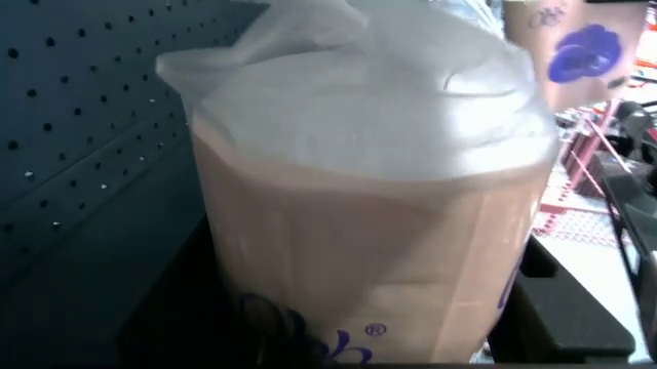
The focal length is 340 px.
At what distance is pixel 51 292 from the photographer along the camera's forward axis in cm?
23.7

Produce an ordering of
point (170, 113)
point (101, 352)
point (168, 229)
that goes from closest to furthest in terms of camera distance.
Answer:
point (101, 352), point (168, 229), point (170, 113)

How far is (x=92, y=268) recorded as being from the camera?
0.258 metres

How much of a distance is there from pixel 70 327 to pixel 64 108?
0.161m

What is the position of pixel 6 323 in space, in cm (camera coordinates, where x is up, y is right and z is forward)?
(-9.1, -21.6, 22.0)

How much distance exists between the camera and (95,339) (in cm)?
22.0

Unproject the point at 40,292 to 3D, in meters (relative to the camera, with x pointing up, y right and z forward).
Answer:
(-0.076, -0.208, 0.236)

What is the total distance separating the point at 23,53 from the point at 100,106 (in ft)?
0.222

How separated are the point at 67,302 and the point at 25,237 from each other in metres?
0.058

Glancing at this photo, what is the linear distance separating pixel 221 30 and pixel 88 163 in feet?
0.856

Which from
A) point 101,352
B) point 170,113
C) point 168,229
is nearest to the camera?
point 101,352

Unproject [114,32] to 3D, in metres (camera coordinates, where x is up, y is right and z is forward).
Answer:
(0.134, -0.188, 0.288)

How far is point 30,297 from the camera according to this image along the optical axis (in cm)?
23.2

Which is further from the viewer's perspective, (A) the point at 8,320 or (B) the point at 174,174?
(B) the point at 174,174

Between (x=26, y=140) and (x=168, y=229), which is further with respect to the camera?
(x=168, y=229)

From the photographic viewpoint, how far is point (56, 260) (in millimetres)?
254

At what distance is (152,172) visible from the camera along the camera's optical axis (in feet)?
1.161

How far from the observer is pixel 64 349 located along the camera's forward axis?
0.212m

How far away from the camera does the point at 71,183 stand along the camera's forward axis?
0.892 ft

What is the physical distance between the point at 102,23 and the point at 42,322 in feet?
0.766

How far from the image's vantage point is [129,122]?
32.2 centimetres

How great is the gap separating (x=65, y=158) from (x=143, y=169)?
9.0 cm
